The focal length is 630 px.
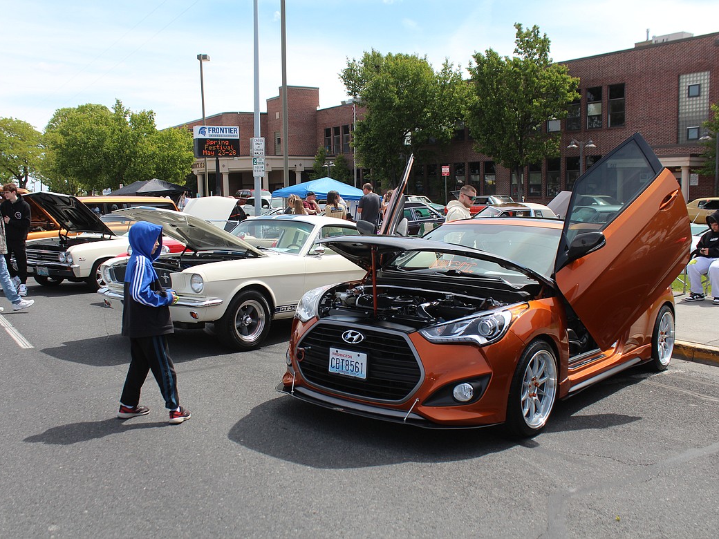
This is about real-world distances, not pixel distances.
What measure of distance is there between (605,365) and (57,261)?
401 inches

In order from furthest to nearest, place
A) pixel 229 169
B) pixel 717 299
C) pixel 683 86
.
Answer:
pixel 229 169, pixel 683 86, pixel 717 299

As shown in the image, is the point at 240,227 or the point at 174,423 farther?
the point at 240,227

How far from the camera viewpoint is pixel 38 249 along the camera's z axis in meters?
12.2

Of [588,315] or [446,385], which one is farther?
[588,315]

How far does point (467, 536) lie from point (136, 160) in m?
49.3

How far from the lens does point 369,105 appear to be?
46.3 metres

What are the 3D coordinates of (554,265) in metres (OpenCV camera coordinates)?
(1.61, -0.03, 5.28)

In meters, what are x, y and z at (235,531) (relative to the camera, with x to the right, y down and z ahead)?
(-0.63, 1.33, 3.20)

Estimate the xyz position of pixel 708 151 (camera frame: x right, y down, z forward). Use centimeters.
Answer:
(1761, -594, 3213)

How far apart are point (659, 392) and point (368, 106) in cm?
4298

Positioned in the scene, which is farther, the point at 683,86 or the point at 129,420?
the point at 683,86

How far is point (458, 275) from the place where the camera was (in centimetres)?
540

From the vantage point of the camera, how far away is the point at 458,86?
44047mm

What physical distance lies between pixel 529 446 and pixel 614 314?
4.64ft

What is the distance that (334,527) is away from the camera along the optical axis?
3.25 meters

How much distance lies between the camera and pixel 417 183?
164 ft

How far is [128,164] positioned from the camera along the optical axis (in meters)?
48.4

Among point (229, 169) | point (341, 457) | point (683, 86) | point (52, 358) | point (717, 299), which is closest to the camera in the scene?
point (341, 457)

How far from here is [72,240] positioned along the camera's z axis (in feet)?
41.0

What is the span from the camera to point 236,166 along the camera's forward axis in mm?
63837

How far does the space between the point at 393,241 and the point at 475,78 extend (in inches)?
1429

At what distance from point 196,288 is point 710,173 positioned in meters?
32.2
